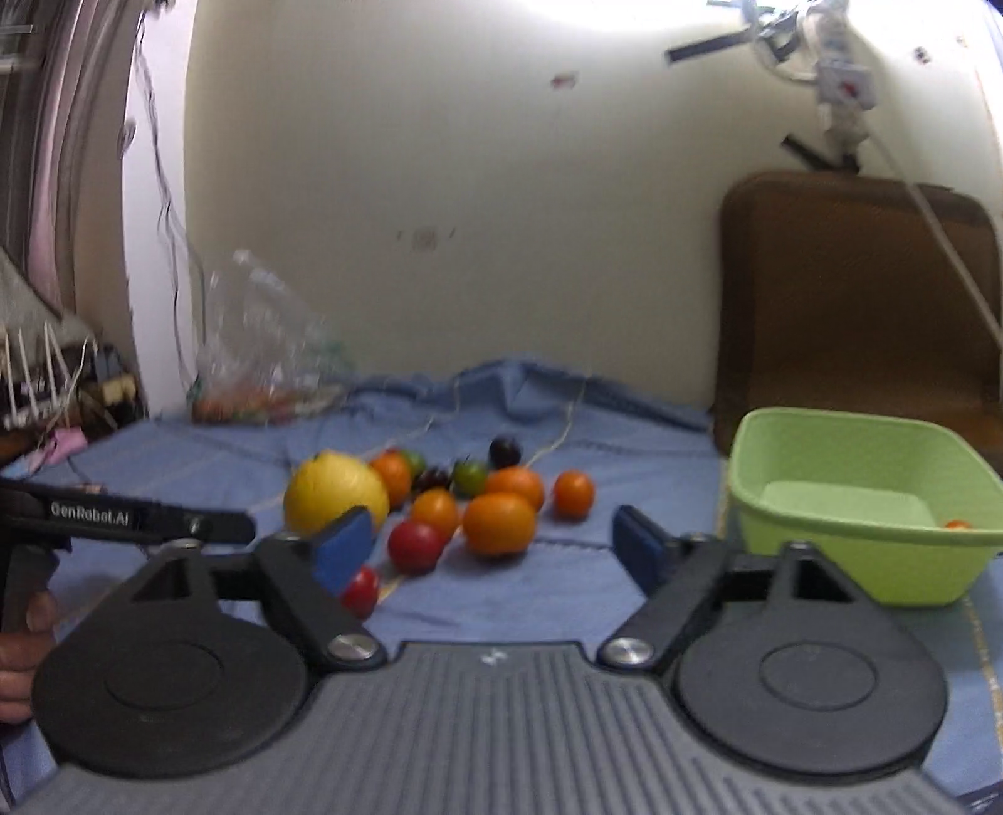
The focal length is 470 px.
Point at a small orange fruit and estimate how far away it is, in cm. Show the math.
Location: (499, 521)
Endpoints: (462, 524), (535, 524)
Apparent size = 535 - 462 = 73 px
Real size ≈ 4.0 cm
Depth = focal length * real size / apparent size = 470 * 4.0 / 73 = 25.8 cm
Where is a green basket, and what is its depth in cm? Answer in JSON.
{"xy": [869, 488], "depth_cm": 26.0}
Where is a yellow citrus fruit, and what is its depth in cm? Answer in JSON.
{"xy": [332, 482], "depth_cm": 26.0}
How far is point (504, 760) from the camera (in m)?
0.038
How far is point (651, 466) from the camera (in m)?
0.369
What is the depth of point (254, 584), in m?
0.079
